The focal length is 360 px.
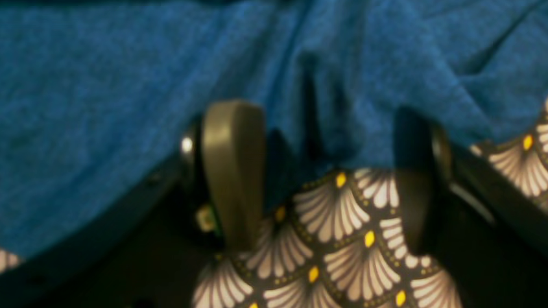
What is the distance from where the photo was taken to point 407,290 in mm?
141

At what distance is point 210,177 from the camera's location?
0.087 m

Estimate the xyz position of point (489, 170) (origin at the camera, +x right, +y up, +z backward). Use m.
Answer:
(0.051, -0.004, -0.078)

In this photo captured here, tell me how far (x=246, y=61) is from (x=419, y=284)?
116mm

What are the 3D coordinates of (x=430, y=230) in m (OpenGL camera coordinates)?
(0.041, -0.020, -0.087)

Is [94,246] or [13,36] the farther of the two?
[13,36]

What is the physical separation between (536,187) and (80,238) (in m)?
0.165

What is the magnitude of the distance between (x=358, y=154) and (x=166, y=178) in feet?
0.257

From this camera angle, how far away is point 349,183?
143 millimetres

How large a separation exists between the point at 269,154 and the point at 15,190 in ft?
0.310

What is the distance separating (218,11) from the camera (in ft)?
0.477

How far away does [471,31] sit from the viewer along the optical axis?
0.431 feet

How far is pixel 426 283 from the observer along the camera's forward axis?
0.141 m

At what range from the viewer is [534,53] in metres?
0.124

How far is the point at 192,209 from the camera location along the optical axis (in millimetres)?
88

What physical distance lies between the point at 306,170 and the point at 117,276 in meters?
0.087

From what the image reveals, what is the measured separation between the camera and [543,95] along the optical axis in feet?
0.421

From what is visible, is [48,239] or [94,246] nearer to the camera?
[94,246]

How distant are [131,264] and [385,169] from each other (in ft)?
0.336

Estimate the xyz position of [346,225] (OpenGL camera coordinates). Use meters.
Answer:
(0.030, -0.029, -0.142)

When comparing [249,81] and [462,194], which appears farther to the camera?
[249,81]
